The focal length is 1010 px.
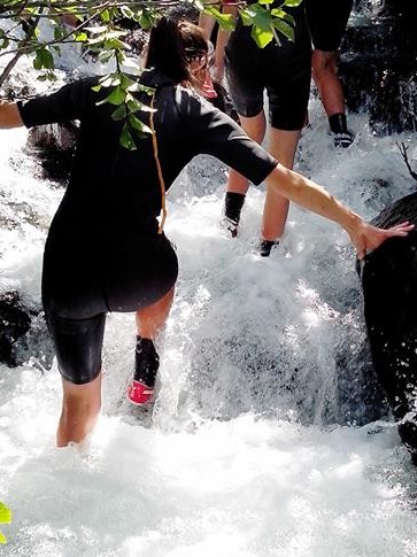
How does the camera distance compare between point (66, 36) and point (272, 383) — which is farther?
point (272, 383)

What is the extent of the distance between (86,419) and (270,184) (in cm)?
148

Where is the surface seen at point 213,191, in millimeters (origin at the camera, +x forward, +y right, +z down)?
(8560, 38, -741)

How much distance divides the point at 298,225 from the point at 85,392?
324cm

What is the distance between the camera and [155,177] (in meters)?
4.14

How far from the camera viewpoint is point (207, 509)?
478 centimetres

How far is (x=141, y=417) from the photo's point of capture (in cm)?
539

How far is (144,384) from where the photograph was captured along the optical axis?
5207 millimetres

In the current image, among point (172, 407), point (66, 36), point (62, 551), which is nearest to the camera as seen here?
point (66, 36)

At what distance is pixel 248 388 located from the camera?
6.30 metres

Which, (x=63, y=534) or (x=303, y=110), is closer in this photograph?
(x=63, y=534)

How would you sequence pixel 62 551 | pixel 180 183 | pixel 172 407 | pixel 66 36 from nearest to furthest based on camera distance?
pixel 66 36
pixel 62 551
pixel 172 407
pixel 180 183

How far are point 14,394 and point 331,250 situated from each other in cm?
247

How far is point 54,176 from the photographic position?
8332 millimetres

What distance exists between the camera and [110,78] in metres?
3.22

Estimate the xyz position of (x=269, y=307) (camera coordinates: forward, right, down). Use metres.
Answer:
(6.62, 0.40, 0.19)

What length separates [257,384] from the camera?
631 cm

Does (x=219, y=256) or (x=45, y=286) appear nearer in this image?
(x=45, y=286)

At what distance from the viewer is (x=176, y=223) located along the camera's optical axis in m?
7.91

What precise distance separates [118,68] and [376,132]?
5550mm

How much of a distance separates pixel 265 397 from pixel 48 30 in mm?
4934

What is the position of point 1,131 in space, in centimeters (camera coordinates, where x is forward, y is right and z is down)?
(878, -181, -129)

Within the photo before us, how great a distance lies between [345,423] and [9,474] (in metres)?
2.11
